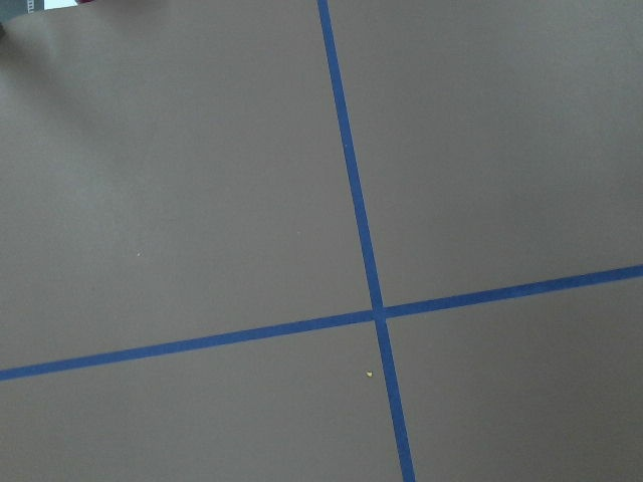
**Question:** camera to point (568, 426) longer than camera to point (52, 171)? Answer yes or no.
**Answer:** No

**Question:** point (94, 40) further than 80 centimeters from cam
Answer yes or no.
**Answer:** No

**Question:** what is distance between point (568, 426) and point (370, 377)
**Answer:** 16.3 centimeters

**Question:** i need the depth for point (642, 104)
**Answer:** 42.1 centimeters

